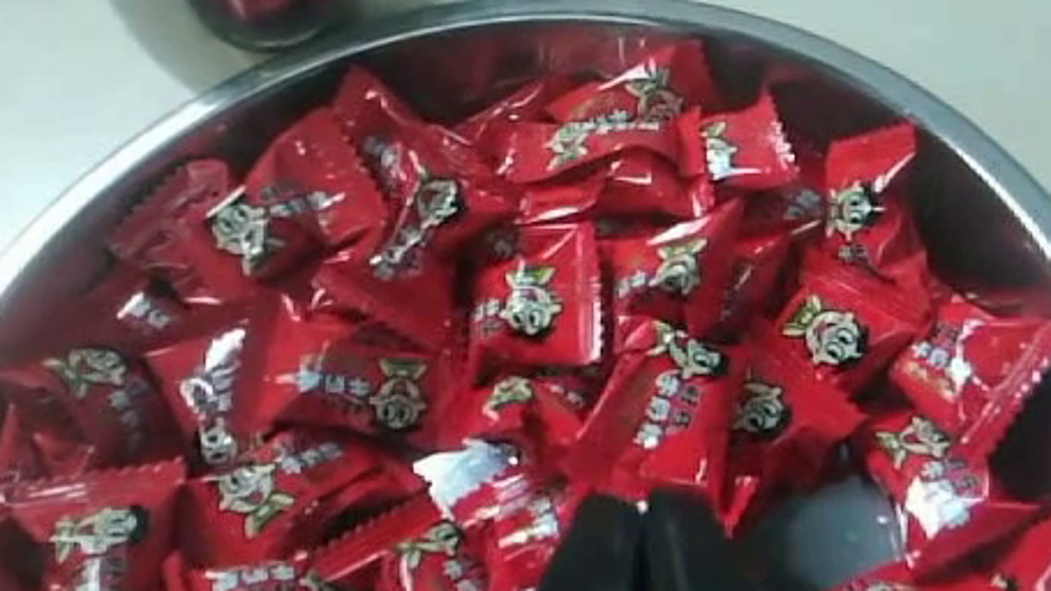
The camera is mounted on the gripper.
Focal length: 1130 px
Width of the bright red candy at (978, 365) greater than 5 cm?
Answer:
No.
